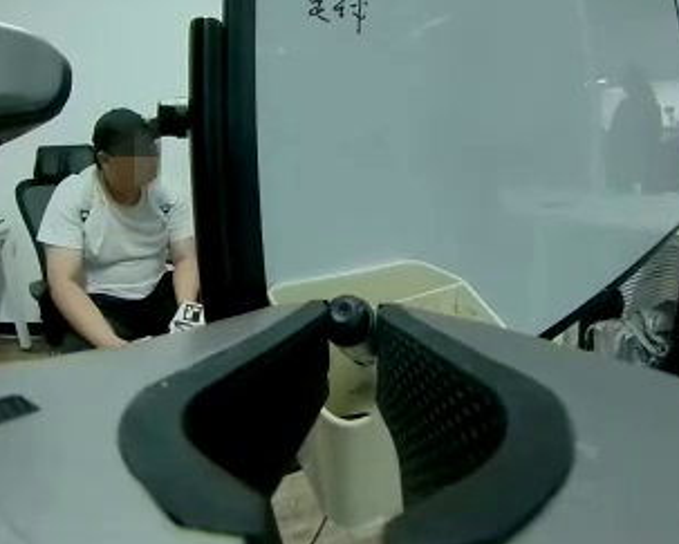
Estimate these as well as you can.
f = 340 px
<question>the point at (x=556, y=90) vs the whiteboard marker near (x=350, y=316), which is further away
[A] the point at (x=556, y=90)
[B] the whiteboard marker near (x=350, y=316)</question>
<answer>A</answer>
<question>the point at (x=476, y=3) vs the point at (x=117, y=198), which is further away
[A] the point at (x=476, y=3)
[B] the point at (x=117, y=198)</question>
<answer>B</answer>
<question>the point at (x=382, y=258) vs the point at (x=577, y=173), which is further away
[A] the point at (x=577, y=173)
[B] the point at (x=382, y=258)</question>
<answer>A</answer>
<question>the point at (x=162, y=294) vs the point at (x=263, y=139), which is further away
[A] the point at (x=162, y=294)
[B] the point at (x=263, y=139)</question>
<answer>A</answer>
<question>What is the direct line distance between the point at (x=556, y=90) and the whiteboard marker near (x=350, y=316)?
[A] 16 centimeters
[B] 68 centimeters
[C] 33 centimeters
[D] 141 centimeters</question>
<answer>C</answer>
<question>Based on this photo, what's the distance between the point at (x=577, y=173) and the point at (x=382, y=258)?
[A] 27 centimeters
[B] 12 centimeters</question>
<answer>A</answer>
